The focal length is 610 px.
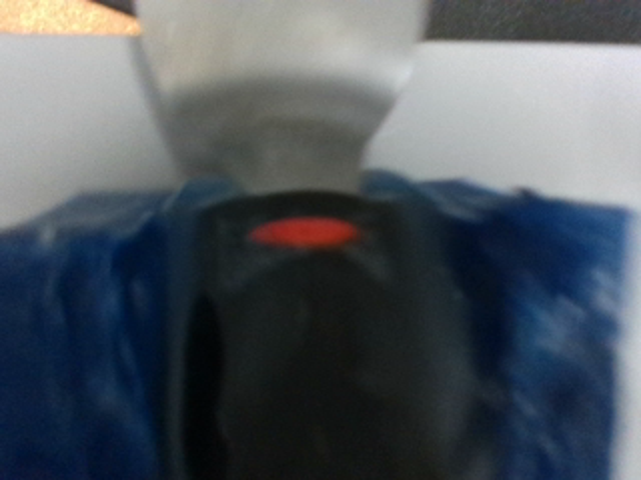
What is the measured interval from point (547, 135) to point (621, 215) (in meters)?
0.019

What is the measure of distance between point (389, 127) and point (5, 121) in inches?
2.43

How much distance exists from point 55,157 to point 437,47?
0.222 feet

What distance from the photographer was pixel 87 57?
0.102m

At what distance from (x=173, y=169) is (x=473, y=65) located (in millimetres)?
56

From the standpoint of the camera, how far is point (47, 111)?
98mm

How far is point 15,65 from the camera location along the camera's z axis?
99mm

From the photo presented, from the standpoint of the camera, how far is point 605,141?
109 millimetres

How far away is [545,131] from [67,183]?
80 mm

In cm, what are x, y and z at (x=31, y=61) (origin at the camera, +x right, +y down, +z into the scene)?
(-4.9, -2.9, 10.0)

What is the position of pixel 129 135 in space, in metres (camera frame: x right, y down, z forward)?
(-0.032, -0.017, 0.099)

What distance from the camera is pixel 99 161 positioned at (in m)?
0.097

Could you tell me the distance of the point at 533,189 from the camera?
105 millimetres

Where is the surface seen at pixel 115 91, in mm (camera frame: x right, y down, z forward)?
(-35, -24, 101)

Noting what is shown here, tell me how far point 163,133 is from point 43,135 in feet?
0.060

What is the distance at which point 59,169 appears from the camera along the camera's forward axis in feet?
0.315

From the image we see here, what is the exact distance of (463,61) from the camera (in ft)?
0.362

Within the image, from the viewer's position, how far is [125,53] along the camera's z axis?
10.3 cm
